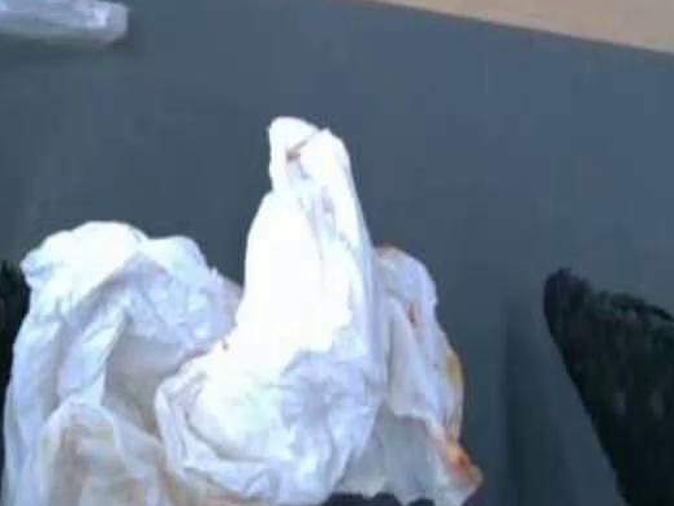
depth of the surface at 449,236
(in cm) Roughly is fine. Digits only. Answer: 13
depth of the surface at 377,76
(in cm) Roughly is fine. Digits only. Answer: 16
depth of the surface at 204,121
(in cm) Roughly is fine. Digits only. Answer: 14
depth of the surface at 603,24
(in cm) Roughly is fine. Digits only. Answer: 19
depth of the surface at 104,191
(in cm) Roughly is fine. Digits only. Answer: 12
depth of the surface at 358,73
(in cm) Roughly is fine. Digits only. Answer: 16
